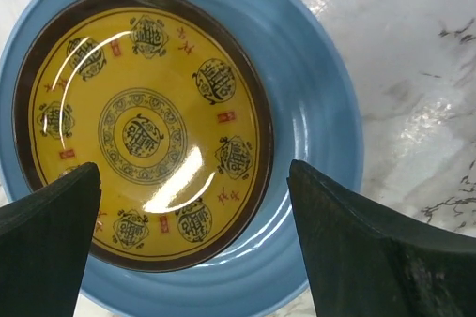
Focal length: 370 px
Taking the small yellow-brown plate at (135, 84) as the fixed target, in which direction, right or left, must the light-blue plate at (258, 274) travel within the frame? left
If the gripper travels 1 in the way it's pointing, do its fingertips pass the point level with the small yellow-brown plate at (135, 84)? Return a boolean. false
